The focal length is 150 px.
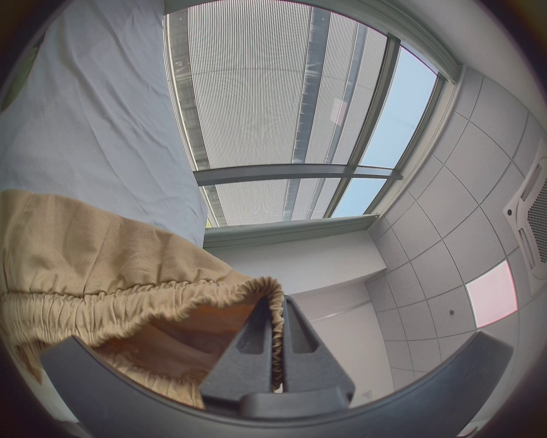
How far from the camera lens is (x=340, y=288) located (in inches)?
89.55

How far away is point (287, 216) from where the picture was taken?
1.992 meters

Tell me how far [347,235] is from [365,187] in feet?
3.031

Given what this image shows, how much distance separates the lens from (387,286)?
6.704ft

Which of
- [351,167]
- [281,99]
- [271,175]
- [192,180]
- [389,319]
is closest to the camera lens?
[281,99]

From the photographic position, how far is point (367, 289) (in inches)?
99.44

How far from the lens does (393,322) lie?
180.2 centimetres

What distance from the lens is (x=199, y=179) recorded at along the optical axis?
1.271 metres

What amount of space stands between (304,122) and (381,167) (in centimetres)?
134.2

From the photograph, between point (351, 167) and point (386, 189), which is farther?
point (386, 189)

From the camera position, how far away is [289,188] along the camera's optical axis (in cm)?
159.8

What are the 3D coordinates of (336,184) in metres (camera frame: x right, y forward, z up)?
(0.807, 1.778, 0.443)

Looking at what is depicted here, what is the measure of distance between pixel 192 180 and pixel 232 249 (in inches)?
48.95

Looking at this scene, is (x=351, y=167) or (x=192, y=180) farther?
(x=351, y=167)

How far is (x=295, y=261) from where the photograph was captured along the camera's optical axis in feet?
6.870

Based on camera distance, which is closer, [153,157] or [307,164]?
[153,157]

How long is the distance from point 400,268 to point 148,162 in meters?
3.091

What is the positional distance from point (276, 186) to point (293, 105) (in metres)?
0.788

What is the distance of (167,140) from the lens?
0.694 metres

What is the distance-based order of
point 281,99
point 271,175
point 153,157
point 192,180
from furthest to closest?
1. point 271,175
2. point 192,180
3. point 281,99
4. point 153,157

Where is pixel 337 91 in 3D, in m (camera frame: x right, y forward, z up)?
(0.534, 0.922, 1.054)

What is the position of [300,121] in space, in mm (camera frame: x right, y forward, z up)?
(238, 1115, 842)

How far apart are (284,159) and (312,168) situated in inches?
12.24
